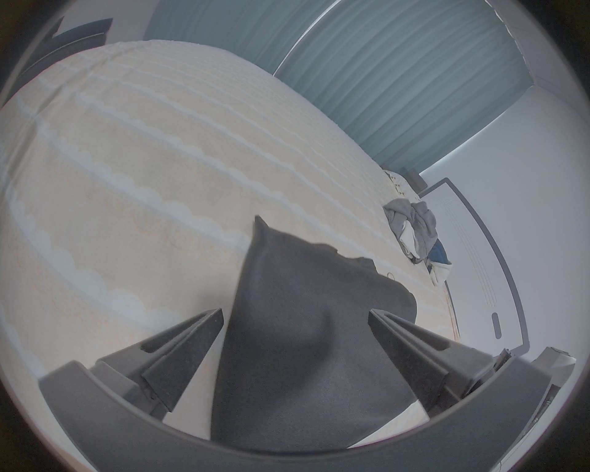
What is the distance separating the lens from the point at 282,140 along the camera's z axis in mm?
275

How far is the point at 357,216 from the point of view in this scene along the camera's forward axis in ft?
1.031

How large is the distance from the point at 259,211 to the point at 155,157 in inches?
4.67

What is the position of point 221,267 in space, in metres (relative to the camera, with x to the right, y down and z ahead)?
(-0.055, 0.023, 0.113)

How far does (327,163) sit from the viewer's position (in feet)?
1.181

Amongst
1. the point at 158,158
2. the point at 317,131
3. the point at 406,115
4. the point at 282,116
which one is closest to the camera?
the point at 158,158

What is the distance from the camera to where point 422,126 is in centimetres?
103.5

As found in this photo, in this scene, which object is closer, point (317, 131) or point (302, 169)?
point (302, 169)

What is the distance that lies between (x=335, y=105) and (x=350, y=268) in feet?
4.910

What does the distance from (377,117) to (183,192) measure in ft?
5.367

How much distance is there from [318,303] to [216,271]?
88 mm

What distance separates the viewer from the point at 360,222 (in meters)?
0.310

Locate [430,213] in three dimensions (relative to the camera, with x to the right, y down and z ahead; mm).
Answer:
(467, -79, 444)

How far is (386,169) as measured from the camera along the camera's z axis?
4.848 feet

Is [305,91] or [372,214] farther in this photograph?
[305,91]

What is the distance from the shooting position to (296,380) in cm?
9.0

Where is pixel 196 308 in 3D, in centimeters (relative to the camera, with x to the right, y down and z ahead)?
(-6.4, 4.7, 8.8)

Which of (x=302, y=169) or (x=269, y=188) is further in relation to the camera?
(x=302, y=169)

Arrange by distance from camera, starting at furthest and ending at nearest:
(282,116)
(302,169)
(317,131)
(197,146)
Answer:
(317,131) → (282,116) → (302,169) → (197,146)

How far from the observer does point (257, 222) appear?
0.481 ft

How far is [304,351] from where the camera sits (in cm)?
10.5

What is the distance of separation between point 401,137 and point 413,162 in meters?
0.337

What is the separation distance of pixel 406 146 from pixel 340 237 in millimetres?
1696
